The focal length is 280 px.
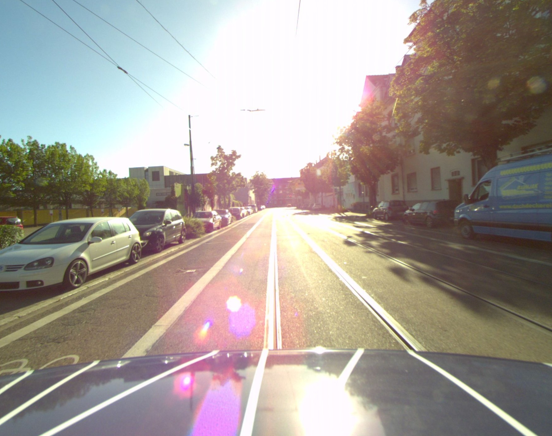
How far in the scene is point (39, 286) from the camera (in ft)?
16.9

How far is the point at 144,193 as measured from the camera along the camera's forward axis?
54111 millimetres

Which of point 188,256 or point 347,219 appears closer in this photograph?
point 188,256

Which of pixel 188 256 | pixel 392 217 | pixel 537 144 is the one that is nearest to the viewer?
pixel 188 256

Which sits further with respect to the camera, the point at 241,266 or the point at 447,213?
the point at 447,213

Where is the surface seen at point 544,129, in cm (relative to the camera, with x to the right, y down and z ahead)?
(1163, -385, 1257)

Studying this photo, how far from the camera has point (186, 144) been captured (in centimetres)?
3040

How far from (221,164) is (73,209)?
82.2 ft

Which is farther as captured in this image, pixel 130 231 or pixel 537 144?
pixel 537 144

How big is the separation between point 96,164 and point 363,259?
44246 mm

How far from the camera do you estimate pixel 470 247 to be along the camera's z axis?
9.12 m

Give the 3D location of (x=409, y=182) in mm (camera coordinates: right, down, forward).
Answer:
(11799, -3193, 25466)

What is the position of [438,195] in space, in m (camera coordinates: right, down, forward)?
(11.77, -1.65, 20.92)

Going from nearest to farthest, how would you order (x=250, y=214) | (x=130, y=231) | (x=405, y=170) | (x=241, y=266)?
(x=241, y=266) < (x=130, y=231) < (x=405, y=170) < (x=250, y=214)

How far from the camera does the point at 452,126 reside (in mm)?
11414

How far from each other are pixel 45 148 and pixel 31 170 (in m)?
4.37

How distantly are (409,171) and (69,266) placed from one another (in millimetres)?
25508

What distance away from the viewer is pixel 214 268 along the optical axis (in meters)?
7.76

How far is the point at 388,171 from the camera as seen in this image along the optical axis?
25029 millimetres

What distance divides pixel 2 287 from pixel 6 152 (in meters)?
30.9

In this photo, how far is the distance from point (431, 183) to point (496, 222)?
1378cm

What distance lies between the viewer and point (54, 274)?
5.38 metres

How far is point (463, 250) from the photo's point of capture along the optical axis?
8.58 metres
